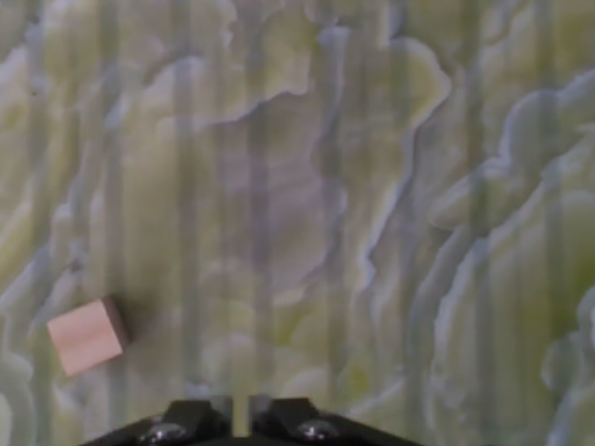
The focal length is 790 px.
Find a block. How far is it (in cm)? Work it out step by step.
Pixel: (86, 331)
Opposite edges: (56, 349), (121, 322)
Size in the image = √((121 − 56)² + (349 − 322)²) = 70 px
Real size ≈ 3.4 cm
Depth = focal length × real size ÷ size in the image = 790 × 3.4 ÷ 70 = 38.4 cm
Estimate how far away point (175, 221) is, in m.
0.432
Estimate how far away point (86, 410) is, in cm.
42.7
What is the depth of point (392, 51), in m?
0.436
